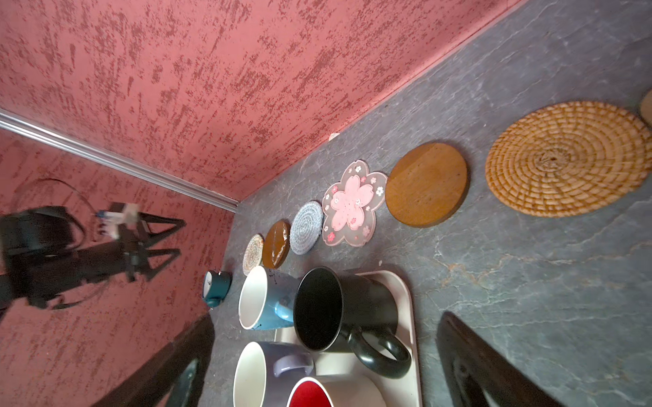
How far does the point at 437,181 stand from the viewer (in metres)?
0.285

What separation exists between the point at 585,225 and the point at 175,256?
639 mm

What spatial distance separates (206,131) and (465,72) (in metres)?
0.564

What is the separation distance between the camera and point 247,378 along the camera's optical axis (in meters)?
0.335

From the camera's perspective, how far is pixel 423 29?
0.352 metres

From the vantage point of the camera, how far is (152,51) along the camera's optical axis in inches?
16.19

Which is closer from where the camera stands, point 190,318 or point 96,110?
point 96,110

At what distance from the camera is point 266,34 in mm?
372

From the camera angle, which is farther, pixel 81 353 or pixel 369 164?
pixel 81 353

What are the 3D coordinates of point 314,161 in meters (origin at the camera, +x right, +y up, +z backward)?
(-0.018, 0.086, -0.555)

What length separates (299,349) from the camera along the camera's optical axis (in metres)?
0.346

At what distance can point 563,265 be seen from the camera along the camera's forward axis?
0.617ft

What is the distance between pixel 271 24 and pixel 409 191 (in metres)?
0.320

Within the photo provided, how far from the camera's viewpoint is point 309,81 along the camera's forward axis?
1.450 ft

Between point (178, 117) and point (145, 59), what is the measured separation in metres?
0.139

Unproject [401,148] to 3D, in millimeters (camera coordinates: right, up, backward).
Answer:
(126, 76, -363)

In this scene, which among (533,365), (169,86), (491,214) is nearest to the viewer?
(533,365)
